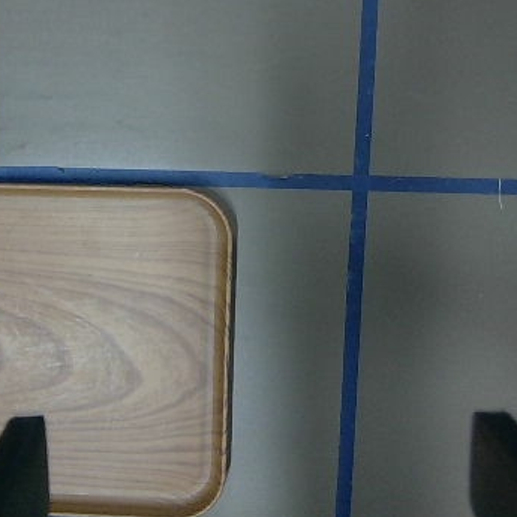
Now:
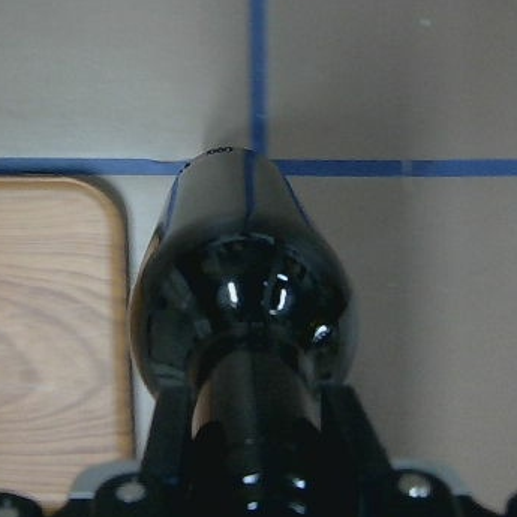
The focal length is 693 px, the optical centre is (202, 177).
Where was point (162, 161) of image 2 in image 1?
[271, 175]
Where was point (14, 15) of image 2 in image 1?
[137, 36]
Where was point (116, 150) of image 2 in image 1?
[226, 165]
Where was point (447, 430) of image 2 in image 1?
out of view
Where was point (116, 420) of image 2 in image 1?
[212, 420]
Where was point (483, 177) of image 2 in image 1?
out of view
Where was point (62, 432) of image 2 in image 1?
[161, 432]
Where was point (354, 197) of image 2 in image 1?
[447, 214]
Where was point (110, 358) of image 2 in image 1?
[211, 362]
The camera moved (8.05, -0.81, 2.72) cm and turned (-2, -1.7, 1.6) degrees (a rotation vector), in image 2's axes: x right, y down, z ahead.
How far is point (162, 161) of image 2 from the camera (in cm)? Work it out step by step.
Same point in image 1: (271, 175)
Lens distortion: small
Without the rotation = (271, 175) rotated by (2, 1.7, -1.6) degrees = (291, 149)
Parallax in x = 291 - 162 = 129 px
Pixels from centre = 291 - 202 = 89 px
Depth = (focal length × move right - pixels from centre × move ahead) / parallax = (693 × 8.05 - 89 × 2.72) / 129 = (5578.65 - 242.08) / 129 = 5336.57 / 129 = 41.4 cm
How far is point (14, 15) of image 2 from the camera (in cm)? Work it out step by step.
Same point in image 1: (137, 36)
Lens distortion: small
Without the rotation = (137, 36) rotated by (2, 1.7, -1.6) degrees = (153, 13)
Parallax in x = 153 - 14 = 139 px
Pixels from centre = 153 - 202 = -49 px
Depth = (focal length × move right - pixels from centre × move ahead) / parallax = (693 × 8.05 - (-49) × 2.72) / 139 = (5578.65 - (-133.28)) / 139 = 5711.93 / 139 = 41.1 cm
